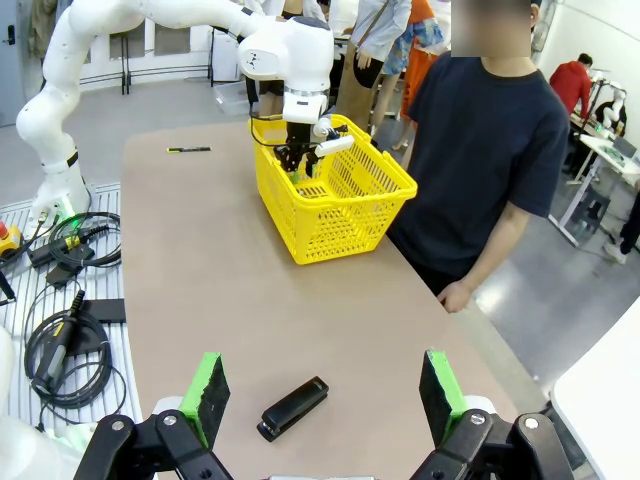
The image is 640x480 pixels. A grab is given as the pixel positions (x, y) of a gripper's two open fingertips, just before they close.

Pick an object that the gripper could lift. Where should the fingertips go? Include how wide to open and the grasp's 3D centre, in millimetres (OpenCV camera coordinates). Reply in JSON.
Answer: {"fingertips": [[292, 385], [295, 438]], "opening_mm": 88, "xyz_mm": [-39, 241, 505]}

